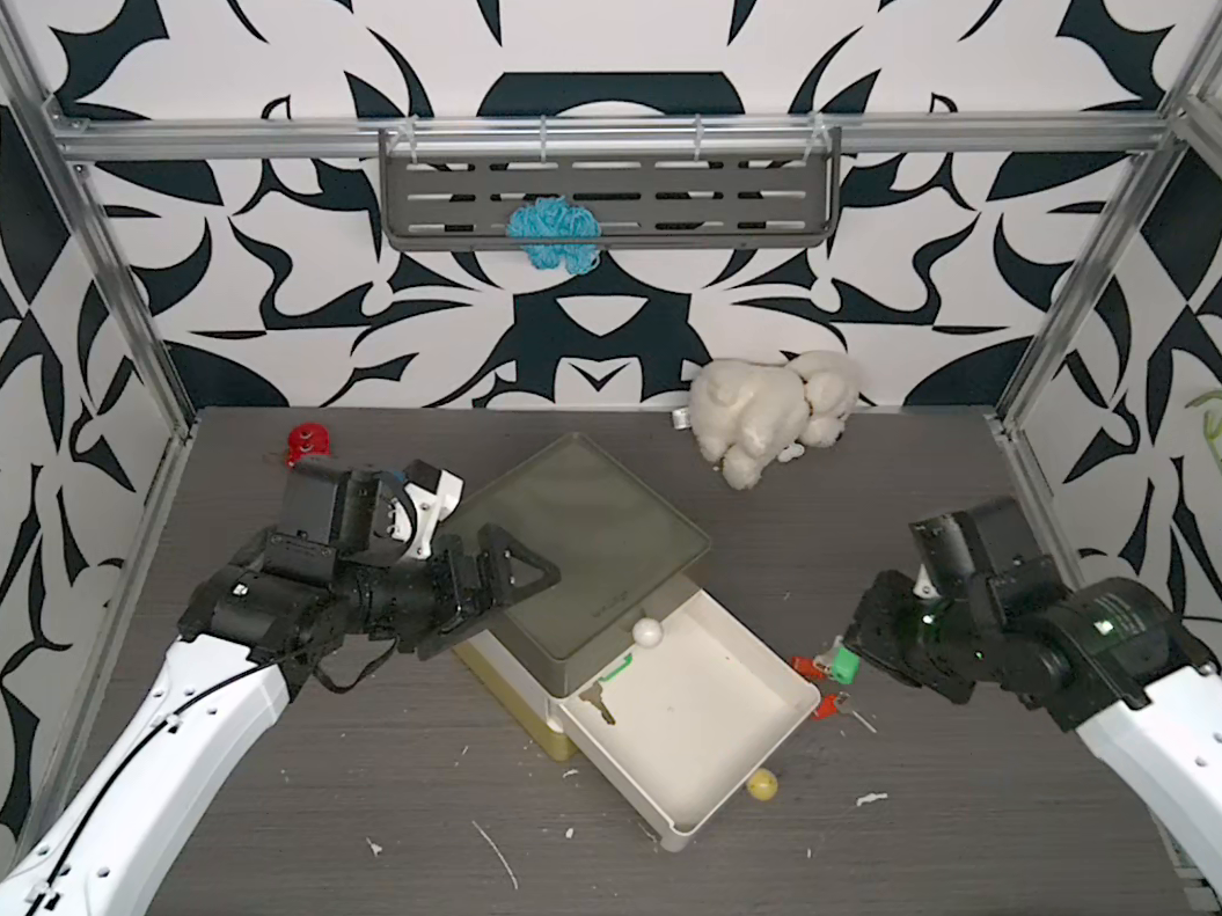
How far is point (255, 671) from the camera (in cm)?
50.0
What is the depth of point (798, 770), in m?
0.910
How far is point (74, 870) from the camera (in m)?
0.420
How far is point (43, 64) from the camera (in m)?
0.893
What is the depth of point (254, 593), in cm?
53.9
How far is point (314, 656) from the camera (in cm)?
55.2
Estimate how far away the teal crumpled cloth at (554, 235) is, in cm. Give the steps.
Endpoints: (507, 235), (602, 235)
Physical size: about 10.0 cm
Apparent size = 602 - 507 = 95 px
Focal length: about 880 px
Distance = focal length * physical size / apparent size = 880 * 10.0 / 95 = 92.6 cm
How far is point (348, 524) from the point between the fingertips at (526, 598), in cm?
19.3
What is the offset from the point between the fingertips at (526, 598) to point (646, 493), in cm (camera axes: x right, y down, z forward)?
11.4, -8.9, 13.4
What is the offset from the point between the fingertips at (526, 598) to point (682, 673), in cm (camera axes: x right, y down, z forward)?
15.3, 9.4, 15.9
